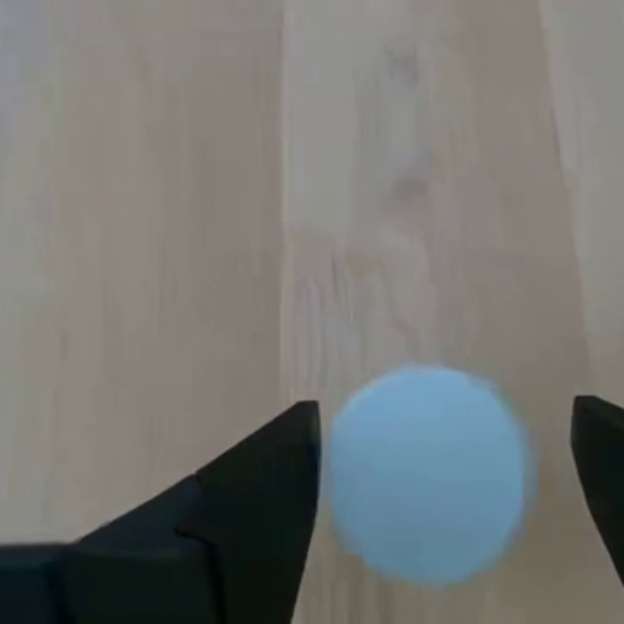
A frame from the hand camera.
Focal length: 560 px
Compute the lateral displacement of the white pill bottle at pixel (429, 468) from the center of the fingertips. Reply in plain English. Relative to the jaws, the side-to-side position of the white pill bottle at pixel (429, 468) is 0.4 cm to the left.
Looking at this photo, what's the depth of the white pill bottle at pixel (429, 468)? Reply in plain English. In this image, the depth of the white pill bottle at pixel (429, 468) is roughly 9.1 cm.
